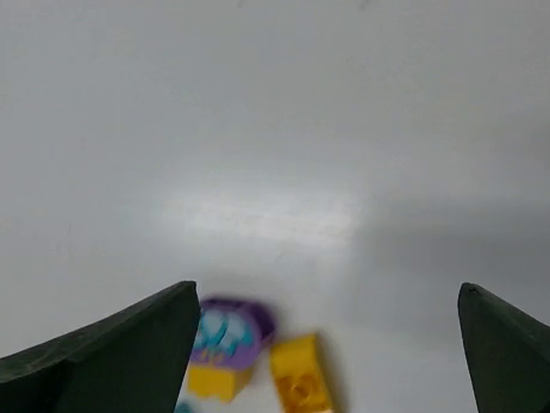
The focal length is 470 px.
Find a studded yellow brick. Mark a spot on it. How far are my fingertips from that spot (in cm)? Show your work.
Where the fingertips would meet: at (326, 293), depth ≈ 14.9 cm
Studded yellow brick: at (304, 392), depth ≈ 29.8 cm
Forward = object depth − fingertip depth = 29.8 − 14.9 = 14.9 cm
Right of the fingertips ≈ -2.0 cm
Down from the fingertips ≈ 8.2 cm
Straight-line distance = √(forward² + right² + down²) = √(14.9² + (-2.0)² + 8.2²) = 17.1 cm
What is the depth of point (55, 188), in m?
0.346
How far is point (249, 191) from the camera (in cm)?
31.8
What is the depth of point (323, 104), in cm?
30.6
